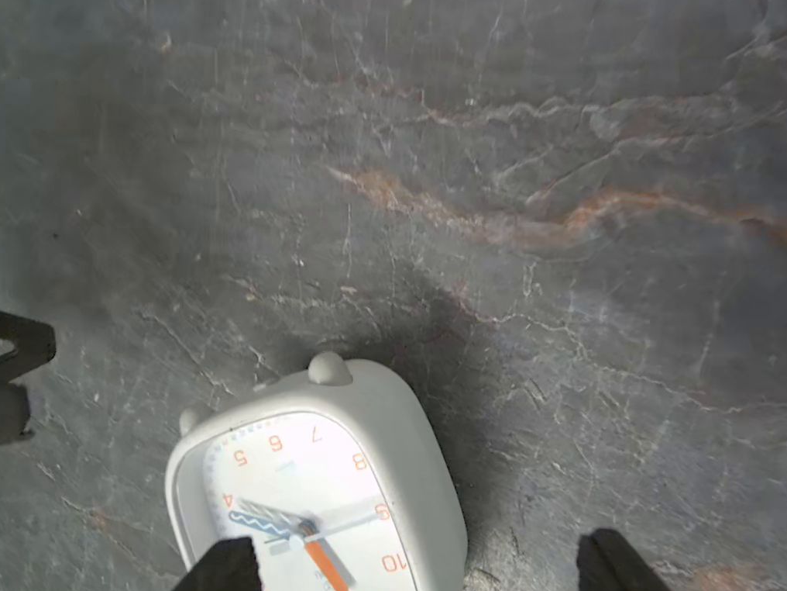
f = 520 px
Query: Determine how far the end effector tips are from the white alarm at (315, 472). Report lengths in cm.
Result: 9 cm
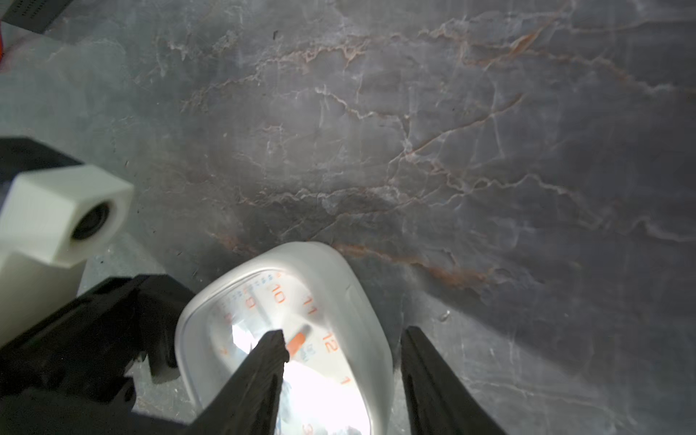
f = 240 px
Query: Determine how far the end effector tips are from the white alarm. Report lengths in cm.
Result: 3 cm
